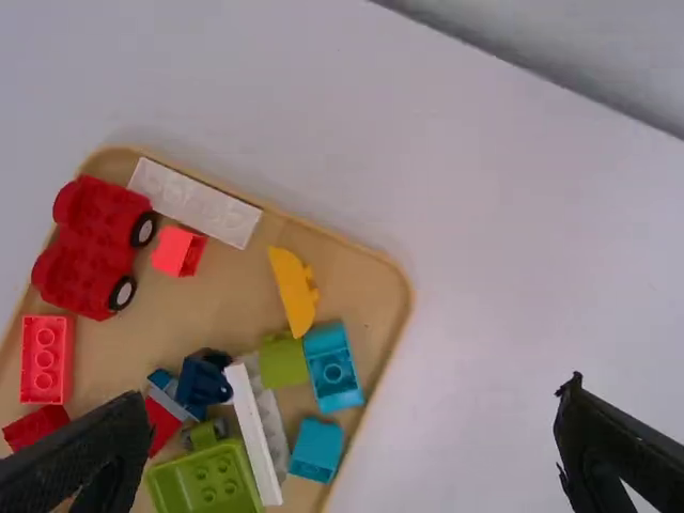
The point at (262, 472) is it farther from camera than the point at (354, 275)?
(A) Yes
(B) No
(B) No
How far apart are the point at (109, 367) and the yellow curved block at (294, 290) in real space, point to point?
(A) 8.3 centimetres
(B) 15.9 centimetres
(B) 15.9 centimetres
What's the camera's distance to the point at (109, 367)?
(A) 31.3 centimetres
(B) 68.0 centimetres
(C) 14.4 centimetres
(A) 31.3 centimetres
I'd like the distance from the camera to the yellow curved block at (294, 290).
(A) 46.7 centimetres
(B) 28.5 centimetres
(B) 28.5 centimetres
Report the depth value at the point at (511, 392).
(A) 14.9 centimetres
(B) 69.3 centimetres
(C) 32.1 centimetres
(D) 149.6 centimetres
(C) 32.1 centimetres
